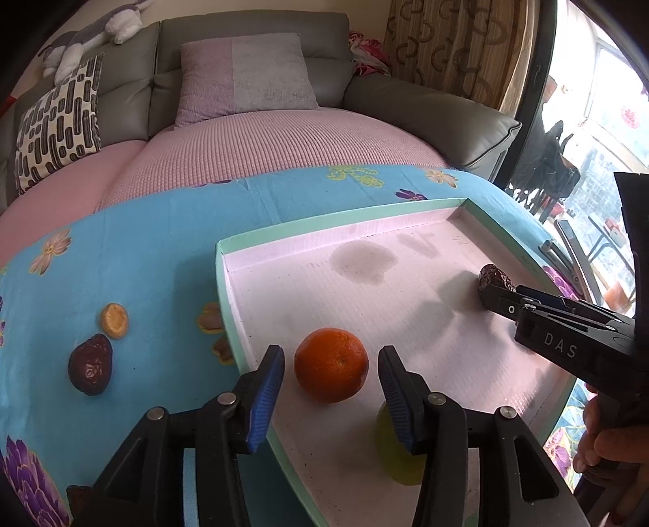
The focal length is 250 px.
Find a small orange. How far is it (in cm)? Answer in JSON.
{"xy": [332, 363], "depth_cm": 11.1}
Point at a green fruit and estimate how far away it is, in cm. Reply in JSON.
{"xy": [404, 467], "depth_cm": 8.5}
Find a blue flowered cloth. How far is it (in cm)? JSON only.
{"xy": [142, 255], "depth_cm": 18.1}
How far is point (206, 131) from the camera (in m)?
0.403
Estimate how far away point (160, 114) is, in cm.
52.8
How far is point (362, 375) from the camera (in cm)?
11.6
